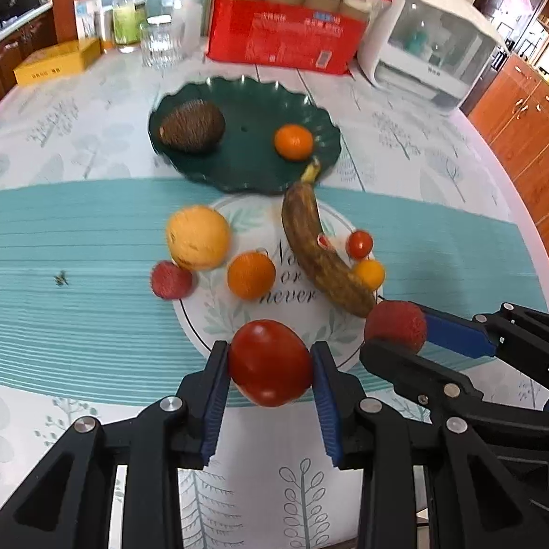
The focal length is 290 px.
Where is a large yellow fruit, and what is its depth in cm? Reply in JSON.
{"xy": [197, 238], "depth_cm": 21.4}
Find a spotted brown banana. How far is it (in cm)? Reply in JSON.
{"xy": [322, 255], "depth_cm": 24.3}
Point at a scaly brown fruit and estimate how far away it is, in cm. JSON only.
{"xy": [192, 126], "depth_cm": 26.2}
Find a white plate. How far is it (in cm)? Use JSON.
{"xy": [239, 219], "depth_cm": 28.4}
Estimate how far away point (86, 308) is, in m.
0.217
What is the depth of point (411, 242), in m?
0.316
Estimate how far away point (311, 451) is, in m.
0.204
